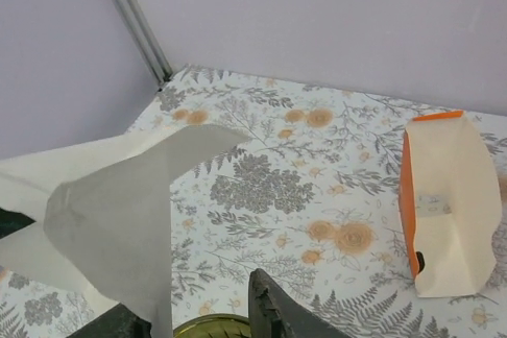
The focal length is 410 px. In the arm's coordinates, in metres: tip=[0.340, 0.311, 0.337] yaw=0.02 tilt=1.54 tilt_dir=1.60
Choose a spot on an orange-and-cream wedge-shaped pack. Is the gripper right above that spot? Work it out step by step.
Orange-and-cream wedge-shaped pack: at (450, 203)
Where the gripper would land: (207, 279)
Gap right in the image: about 0.190 m
Gap up in the image: about 0.226 m
Image right, in the arm's axes = (cos(yaw), sin(yaw)) = (cos(0.02), sin(0.02)) = (1.000, 0.020)
Image up, in the arm's axes = (-sin(yaw), cos(yaw)) = (-0.020, 1.000)
Move = gap right * image right + gap up * image up = 0.190 * (1.000, 0.020) + 0.226 * (-0.020, 1.000) = (0.185, 0.230) m
Target = tip + move = (0.340, 0.311) + (0.185, 0.230) = (0.525, 0.541) m
Distance to move = sqrt(0.185^2 + 0.230^2) = 0.295 m
Lined up (within 0.02 m)? 0.295 >= 0.02, so no
